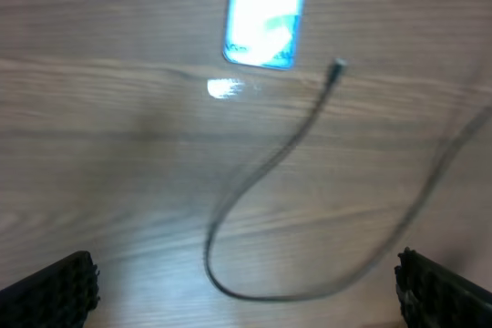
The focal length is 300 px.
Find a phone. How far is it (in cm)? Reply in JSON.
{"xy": [262, 19], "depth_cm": 30.8}
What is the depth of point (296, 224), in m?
0.376
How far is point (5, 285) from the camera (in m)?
0.332
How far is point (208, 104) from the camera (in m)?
0.327
